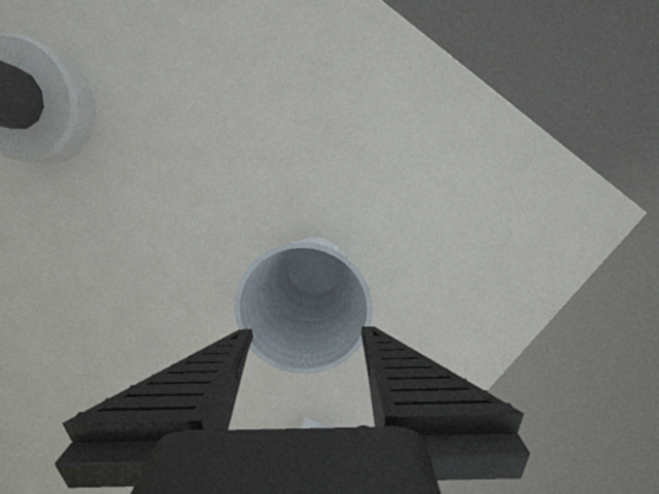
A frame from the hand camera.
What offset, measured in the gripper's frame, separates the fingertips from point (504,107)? Shift 148 mm right, 91 mm up and 156 mm forward.
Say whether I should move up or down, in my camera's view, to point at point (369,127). Nudge it up.
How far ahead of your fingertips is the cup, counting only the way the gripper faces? 97 mm.
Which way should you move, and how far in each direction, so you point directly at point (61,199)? Just 217 mm left and 20 mm up.
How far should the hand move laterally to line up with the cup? Something like 10 mm left.
